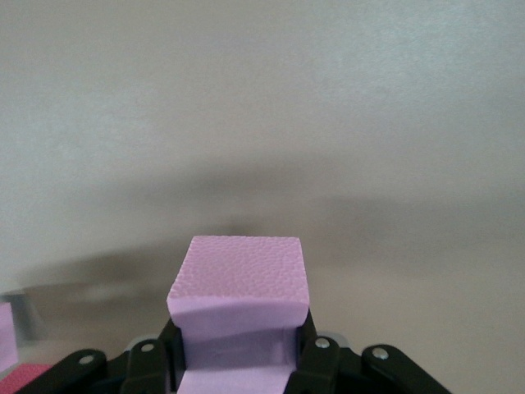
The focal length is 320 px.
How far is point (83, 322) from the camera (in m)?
0.34
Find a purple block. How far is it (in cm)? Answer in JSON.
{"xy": [239, 301], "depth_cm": 12.2}
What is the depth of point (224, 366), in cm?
13.3
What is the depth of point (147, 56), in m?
0.26
